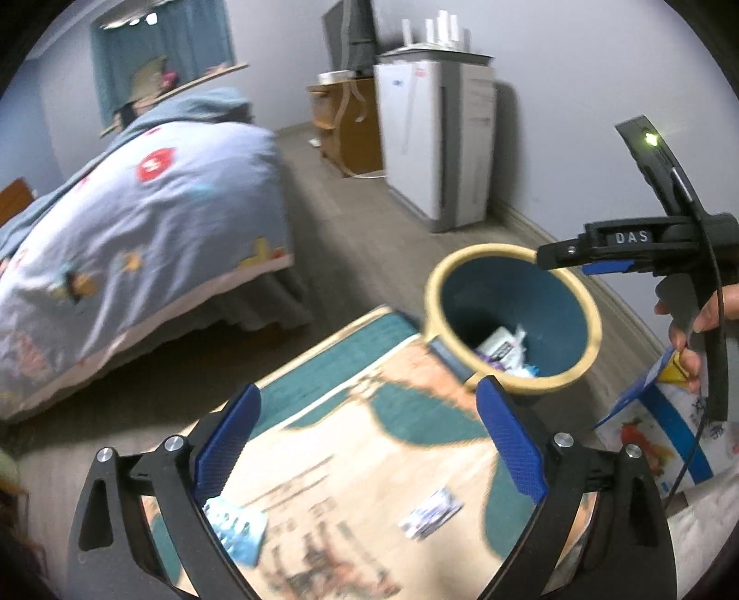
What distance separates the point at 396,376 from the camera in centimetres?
32.6

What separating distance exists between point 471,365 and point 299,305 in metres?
0.42

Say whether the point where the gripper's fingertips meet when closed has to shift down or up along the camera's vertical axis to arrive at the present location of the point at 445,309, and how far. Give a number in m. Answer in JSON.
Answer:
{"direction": "up", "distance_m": 0.028}

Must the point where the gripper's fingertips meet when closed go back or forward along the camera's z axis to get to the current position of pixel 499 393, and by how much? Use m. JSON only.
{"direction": "back", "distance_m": 0.035}

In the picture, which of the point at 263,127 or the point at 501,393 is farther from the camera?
the point at 263,127

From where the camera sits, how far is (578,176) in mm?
555

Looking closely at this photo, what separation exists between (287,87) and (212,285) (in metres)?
2.71

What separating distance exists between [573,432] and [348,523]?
19.27 inches

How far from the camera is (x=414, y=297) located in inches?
28.80

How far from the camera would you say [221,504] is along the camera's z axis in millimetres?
223

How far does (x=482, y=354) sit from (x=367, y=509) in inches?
14.00

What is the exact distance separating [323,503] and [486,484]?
0.17m

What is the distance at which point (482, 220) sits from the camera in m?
0.95

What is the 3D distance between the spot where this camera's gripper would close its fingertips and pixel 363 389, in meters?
0.20

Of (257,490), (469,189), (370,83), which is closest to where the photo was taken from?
(257,490)

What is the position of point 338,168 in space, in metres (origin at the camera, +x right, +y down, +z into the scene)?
(-0.165, -0.722, 1.378)

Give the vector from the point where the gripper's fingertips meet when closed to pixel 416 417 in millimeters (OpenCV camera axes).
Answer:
(51, 88, 160)

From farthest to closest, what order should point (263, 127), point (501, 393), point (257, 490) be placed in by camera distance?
1. point (263, 127)
2. point (257, 490)
3. point (501, 393)

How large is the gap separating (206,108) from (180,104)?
0.09 meters

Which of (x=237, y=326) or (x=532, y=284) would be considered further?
(x=237, y=326)

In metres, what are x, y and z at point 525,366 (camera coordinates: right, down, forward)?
(0.298, 0.118, 0.479)

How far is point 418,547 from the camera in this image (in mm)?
195

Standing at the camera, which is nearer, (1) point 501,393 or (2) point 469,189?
(1) point 501,393

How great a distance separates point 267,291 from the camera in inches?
20.59

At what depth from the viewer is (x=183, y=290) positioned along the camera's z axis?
0.38 m

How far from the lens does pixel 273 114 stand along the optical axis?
222.2cm

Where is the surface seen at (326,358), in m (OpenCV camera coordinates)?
(-0.055, 0.067, 0.352)
